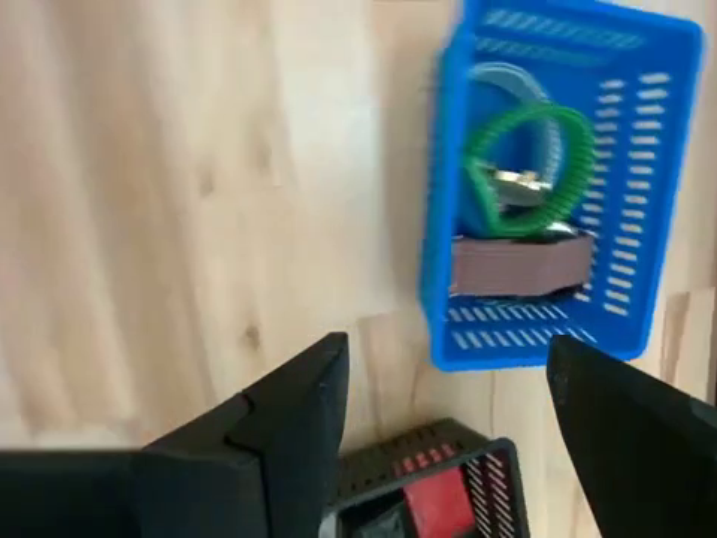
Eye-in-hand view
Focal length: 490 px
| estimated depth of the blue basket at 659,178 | 8.2 inches |
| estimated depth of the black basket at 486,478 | 9.8 inches |
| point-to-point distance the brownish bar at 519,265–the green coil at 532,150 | 2.7 inches |
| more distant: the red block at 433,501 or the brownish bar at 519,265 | the red block |
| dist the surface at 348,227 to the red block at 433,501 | 6.2 inches |
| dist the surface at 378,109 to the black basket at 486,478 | 7.7 inches |
